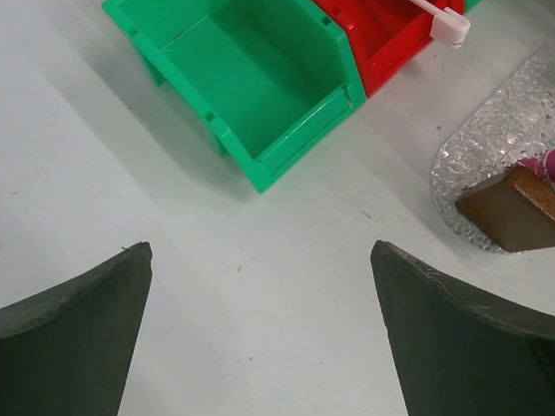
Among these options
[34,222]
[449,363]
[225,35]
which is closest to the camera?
[449,363]

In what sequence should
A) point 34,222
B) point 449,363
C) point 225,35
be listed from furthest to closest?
point 225,35
point 34,222
point 449,363

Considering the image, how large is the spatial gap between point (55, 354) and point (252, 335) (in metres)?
0.24

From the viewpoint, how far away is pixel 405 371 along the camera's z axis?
0.12 m

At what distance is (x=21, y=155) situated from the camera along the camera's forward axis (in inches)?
13.44

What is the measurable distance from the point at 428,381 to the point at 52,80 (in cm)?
39.4

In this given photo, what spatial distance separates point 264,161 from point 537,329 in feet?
0.79

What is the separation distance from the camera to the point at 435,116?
354 mm

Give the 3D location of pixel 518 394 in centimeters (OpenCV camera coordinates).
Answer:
(3.9, 3.0, 6.4)

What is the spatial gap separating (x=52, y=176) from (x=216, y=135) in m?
0.17

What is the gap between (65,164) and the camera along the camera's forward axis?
0.34 metres

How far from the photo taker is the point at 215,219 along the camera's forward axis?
333mm

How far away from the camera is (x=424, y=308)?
0.10 m

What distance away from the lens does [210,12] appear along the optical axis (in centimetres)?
36.4

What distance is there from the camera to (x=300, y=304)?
32.0 centimetres

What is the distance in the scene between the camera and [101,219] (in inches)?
13.04

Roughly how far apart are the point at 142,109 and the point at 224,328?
0.683 ft

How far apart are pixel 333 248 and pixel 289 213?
1.86 inches

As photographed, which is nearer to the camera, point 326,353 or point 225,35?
point 326,353

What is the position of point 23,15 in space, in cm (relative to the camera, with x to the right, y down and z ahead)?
(-25.0, -18.9, 36.9)

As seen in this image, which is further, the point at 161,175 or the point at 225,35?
the point at 225,35

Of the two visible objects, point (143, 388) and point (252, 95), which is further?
point (252, 95)

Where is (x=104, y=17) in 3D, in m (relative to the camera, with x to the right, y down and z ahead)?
(-0.169, -0.186, 0.370)
